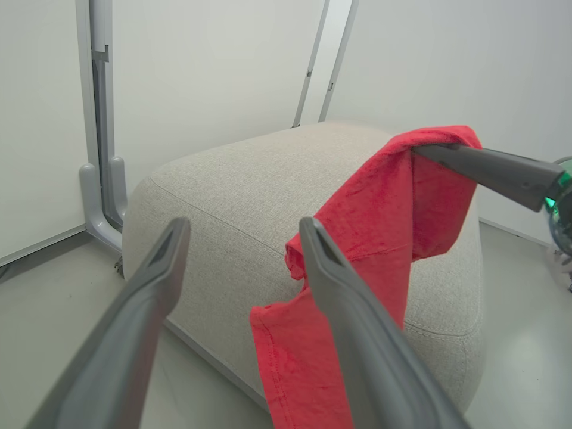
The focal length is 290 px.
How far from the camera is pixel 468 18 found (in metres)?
1.077

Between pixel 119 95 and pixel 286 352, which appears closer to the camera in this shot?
pixel 286 352

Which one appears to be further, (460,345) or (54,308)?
(54,308)

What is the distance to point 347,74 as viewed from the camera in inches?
53.07

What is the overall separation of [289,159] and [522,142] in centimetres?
106.8

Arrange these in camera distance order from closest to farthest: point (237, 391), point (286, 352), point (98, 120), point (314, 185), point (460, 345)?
point (286, 352), point (460, 345), point (314, 185), point (237, 391), point (98, 120)

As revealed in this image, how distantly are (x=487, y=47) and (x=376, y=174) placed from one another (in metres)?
1.257

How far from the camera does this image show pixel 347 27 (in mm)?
1269

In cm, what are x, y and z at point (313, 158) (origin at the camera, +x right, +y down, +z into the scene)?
(5.6, -11.4, 59.6)

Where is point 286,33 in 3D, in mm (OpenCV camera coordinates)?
(6, -712, 1121)

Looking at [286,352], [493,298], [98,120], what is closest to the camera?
[286,352]

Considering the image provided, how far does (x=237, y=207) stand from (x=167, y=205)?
0.370ft

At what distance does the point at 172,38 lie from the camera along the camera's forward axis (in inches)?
27.23

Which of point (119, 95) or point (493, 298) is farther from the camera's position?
point (493, 298)

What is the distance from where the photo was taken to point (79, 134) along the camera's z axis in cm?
59.1

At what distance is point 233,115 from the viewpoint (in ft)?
3.478

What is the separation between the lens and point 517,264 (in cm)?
118.2

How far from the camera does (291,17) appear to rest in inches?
43.40

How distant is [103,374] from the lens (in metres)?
0.053

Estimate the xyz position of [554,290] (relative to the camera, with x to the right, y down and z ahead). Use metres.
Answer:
(0.953, 0.270, 1.100)

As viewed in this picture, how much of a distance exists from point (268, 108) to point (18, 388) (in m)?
1.183

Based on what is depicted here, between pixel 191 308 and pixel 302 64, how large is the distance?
4.086ft

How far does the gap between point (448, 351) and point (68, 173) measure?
0.757 m
